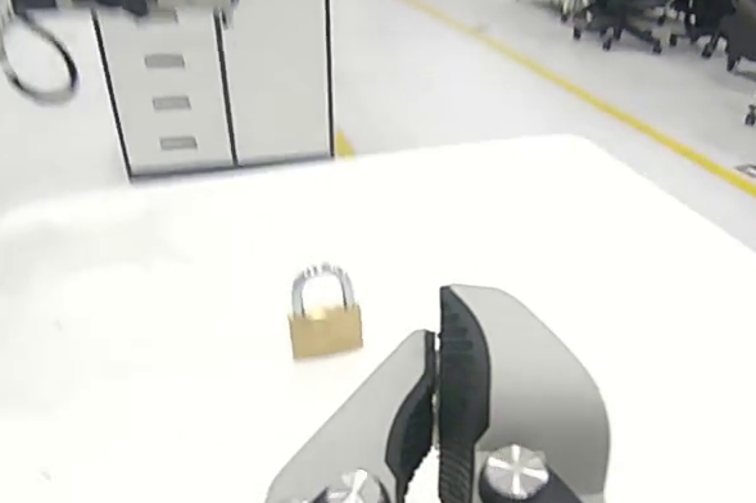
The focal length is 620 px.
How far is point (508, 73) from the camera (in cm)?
376.6
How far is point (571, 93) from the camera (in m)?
3.455
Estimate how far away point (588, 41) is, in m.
4.504
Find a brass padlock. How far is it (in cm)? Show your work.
Position in the image: (321, 332)
Edge pixels: (291, 315), (357, 305)
Apparent size = √((357 − 291)² + (315 − 305)²) = 67 px
Real size ≈ 4.1 cm
Depth = focal length × real size / apparent size = 620 × 4.1 / 67 = 37.9 cm
